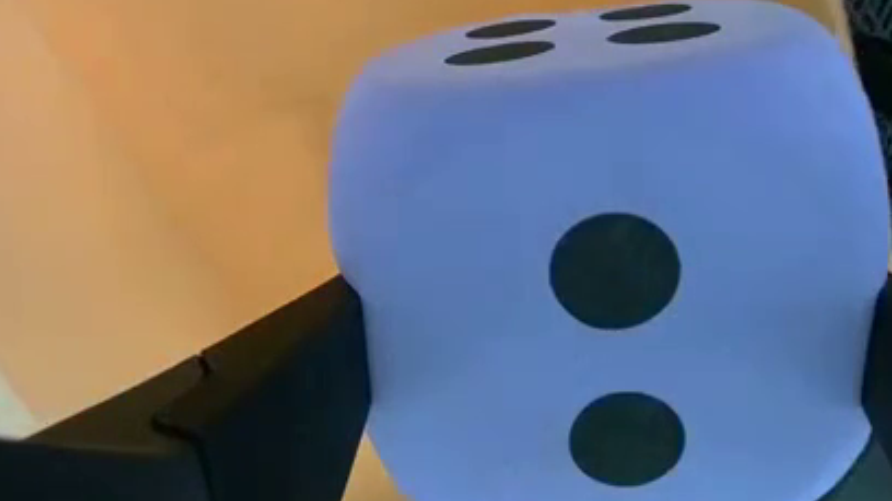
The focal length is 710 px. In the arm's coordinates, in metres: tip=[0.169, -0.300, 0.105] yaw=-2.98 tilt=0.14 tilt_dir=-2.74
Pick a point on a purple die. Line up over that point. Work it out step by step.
Purple die: at (602, 259)
Where the gripper would land: (609, 296)
Offset right in the image ≈ -0.006 m
Offset up in the image ≈ 0.013 m
Image right, in the arm's axes = (cos(yaw), sin(yaw)) = (cos(-2.98), sin(-2.98)) = (-0.987, -0.161)
Image up, in the arm's axes = (-sin(yaw), cos(yaw)) = (0.161, -0.987)
Move = offset right × image right + offset up × image up = -0.006 × (-0.987, -0.161) + 0.013 × (0.161, -0.987) = (0.008, -0.012) m
New position = tip + move = (0.169, -0.300) + (0.008, -0.012) = (0.177, -0.312) m
Length of the move = √(0.008² + (-0.012)²) = 0.014 m
Lined up before the move (within 0.02 m)? 0.014 < 0.02, so yes
